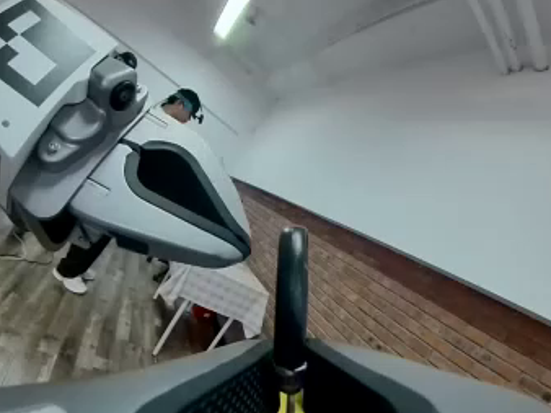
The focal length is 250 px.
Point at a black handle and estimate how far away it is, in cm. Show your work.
Location: (292, 265)
Opposite edges: (288, 372), (294, 227)
Apparent size = sqrt((294 - 288)^2 + (372 - 227)^2) = 145 px
Real size ≈ 6.3 cm
Distance = focal length * real size / apparent size = 250 * 6.3 / 145 = 10.9 cm
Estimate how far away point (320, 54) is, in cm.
279.4
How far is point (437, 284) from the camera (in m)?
1.139
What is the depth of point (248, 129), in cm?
438.9
